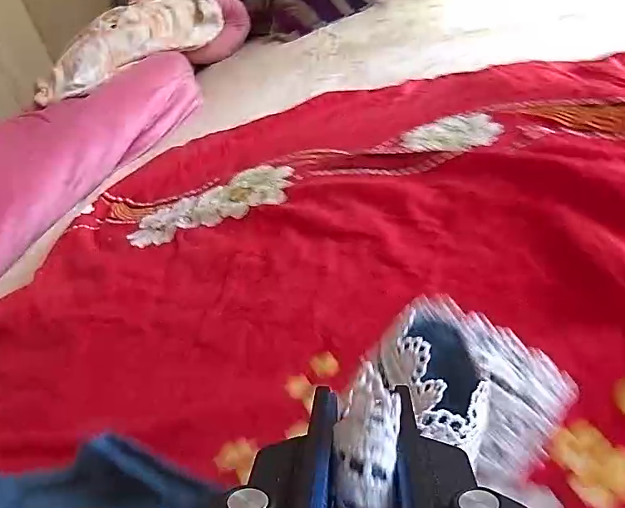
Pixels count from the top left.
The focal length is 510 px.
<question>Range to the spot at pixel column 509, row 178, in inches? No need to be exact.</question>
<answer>Approx. 15 in</answer>
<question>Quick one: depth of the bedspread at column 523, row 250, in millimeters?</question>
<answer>Approx. 314 mm</answer>
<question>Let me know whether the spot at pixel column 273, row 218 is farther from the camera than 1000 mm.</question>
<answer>No</answer>
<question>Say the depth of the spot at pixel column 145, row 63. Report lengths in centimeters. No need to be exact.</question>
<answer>Approx. 108 cm</answer>
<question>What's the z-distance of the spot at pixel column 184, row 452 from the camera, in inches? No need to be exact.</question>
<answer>Approx. 11 in</answer>
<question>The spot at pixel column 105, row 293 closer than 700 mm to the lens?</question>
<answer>Yes</answer>
